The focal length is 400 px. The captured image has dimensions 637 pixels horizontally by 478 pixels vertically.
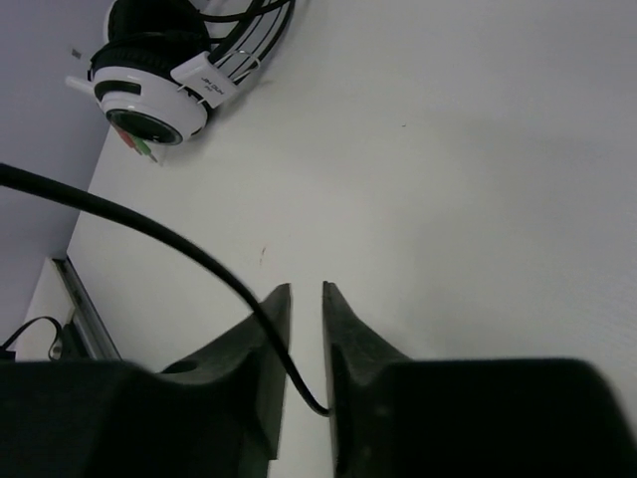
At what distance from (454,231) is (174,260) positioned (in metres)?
0.273

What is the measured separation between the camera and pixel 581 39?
0.566 ft

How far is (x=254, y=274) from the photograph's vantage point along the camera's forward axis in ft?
0.954

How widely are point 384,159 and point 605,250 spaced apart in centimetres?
12.0

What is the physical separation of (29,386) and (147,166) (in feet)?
1.539

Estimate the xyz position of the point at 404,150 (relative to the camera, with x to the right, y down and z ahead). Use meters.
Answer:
(0.048, -0.052, 0.224)

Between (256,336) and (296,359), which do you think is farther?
(296,359)

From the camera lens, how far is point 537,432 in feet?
0.097

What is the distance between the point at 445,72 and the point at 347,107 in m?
0.068

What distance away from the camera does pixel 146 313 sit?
0.391 meters

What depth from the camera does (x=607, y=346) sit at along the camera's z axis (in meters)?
0.146

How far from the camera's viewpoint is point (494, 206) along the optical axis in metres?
0.184

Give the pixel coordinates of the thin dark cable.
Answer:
(150, 229)

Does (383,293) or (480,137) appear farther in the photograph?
(383,293)

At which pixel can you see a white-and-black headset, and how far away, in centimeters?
(150, 90), 31.5 centimeters

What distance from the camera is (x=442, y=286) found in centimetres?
19.4

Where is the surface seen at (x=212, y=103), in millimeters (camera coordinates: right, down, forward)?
(-93, -119, 337)

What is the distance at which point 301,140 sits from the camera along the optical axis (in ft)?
0.934

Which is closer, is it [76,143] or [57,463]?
[57,463]
